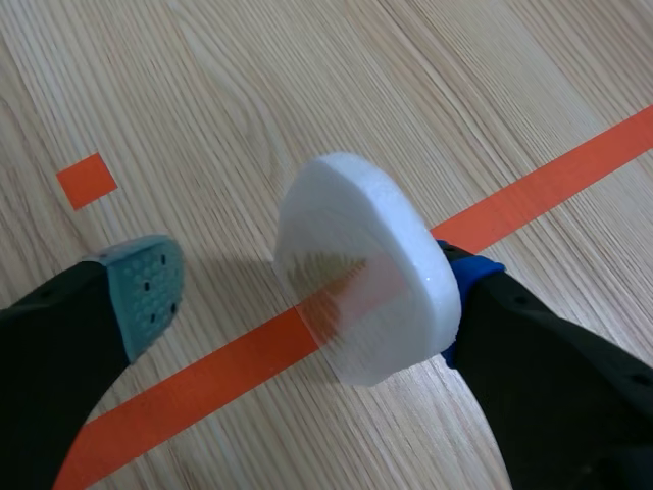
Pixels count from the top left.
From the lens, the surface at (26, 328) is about 78 mm away.
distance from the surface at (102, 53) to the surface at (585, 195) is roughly 256 mm
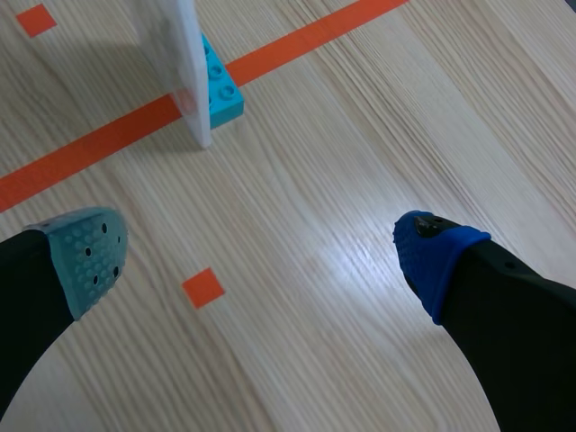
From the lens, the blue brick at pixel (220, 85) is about 230 mm away.
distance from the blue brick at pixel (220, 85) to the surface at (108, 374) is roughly 190 mm
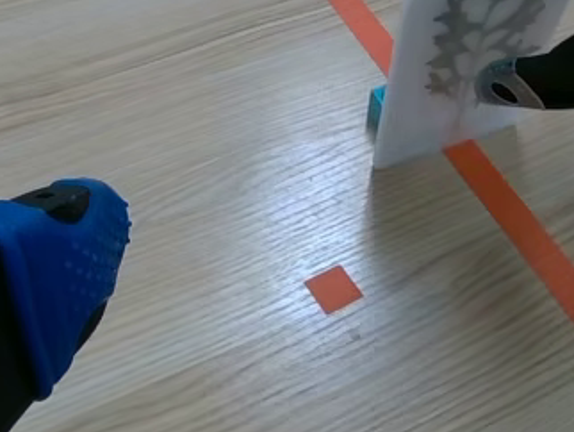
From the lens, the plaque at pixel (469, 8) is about 290 mm away.
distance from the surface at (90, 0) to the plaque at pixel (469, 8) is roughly 244 mm
